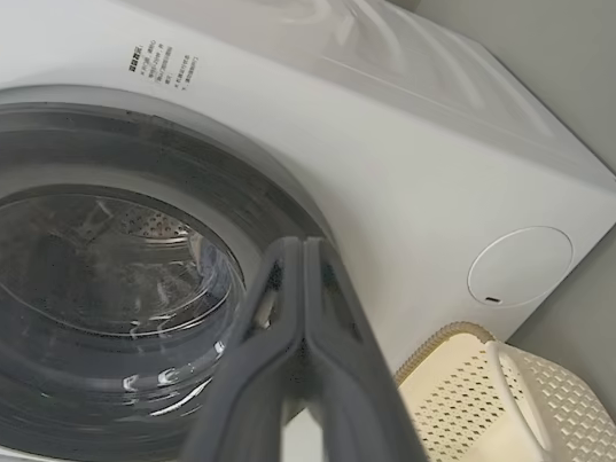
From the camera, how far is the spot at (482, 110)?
0.516 m
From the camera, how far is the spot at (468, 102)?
0.514 m
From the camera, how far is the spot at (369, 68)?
0.469 m
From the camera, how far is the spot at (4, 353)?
0.582 m
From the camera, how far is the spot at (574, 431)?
0.457 m
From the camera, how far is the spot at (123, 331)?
0.628 m
